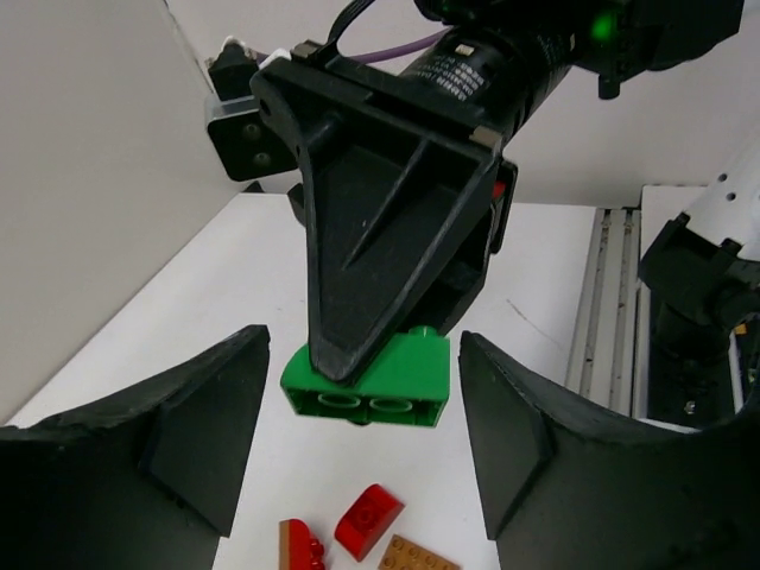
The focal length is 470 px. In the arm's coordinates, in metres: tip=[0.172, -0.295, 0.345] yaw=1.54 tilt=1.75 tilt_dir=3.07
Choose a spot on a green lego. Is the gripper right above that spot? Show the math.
Green lego: pixel (371, 374)
Where the gripper would land: (361, 341)
Offset right in the image ≈ 0.006 m
Offset up in the image ≈ -0.020 m
Image right, in the arm's axes = (cos(yaw), sin(yaw)) = (cos(1.54), sin(1.54)) = (0.031, 1.000)
Image up, in the arm's axes = (-sin(yaw), cos(yaw)) = (-1.000, 0.031)
Move = offset right · image right + offset up · image up = 0.006 · (0.031, 1.000) + (-0.020) · (-1.000, 0.031) = (0.020, 0.005) m
Target = tip + move = (0.172, -0.295) + (0.020, 0.005) = (0.192, -0.290) m
Length of the move = √(0.020² + 0.005²) = 0.021 m
Lined up (within 0.02 m)? 0.021 ≥ 0.02, so no
